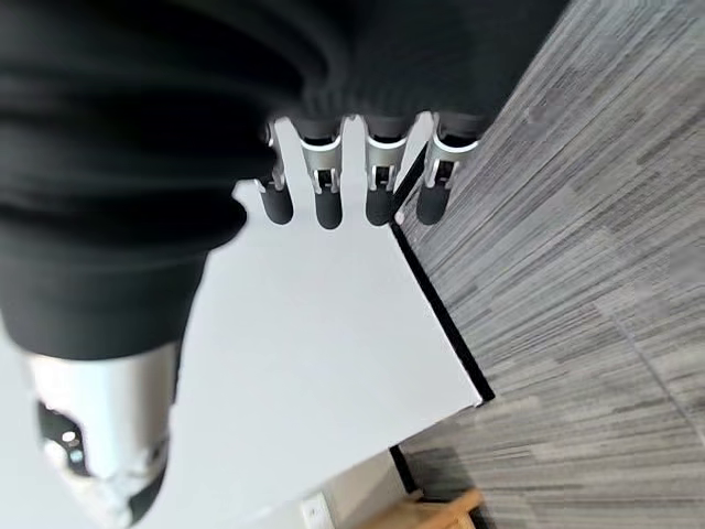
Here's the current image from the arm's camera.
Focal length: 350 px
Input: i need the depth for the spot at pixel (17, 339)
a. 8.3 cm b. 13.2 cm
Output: a
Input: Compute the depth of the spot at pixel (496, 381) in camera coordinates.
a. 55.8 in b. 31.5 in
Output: b
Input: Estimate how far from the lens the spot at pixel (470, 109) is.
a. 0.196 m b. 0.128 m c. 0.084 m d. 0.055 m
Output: c
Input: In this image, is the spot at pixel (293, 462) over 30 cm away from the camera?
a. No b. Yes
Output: b
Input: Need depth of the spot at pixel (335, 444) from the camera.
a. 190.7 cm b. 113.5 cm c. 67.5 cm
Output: c
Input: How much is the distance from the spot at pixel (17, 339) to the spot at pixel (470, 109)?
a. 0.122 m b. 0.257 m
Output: a
